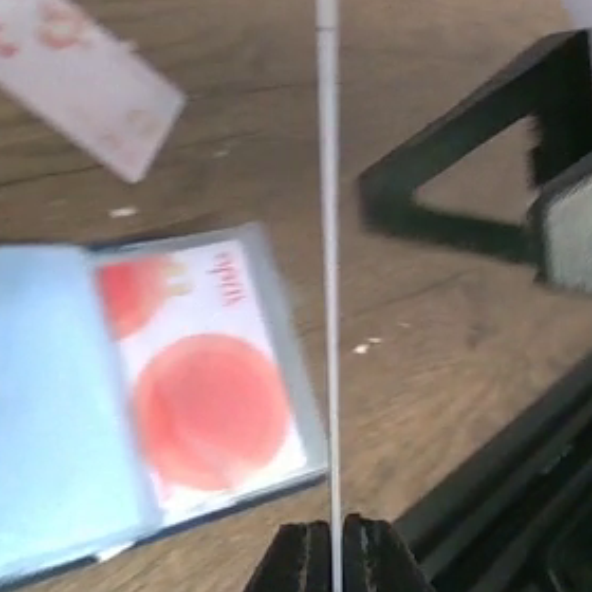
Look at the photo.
Is the white card seen at [20, 30]'s pixel column index in the image lower than the red disc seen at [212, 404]'s?
yes
Suppose I flip the picture like a mirror. Where does the red disc land relative to the white card seen at [20, 30]: left or right?
left
Turn the image a quarter turn counterclockwise. Which of the white card seen at [20, 30] or the red disc would then be further right?
the red disc
